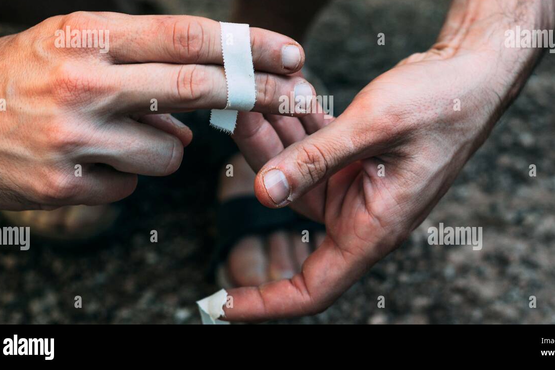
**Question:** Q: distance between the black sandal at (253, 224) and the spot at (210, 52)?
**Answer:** 9.4 inches

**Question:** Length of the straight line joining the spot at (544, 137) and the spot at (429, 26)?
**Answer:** 8.0 inches

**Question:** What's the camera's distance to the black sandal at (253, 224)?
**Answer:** 30.1 inches

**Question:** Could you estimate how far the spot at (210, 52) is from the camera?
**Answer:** 22.1 inches

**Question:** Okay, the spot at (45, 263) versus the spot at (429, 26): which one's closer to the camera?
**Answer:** the spot at (45, 263)

